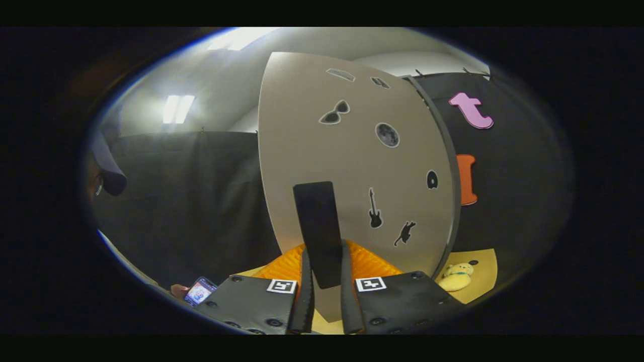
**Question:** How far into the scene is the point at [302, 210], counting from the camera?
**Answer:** Approx. 118 mm

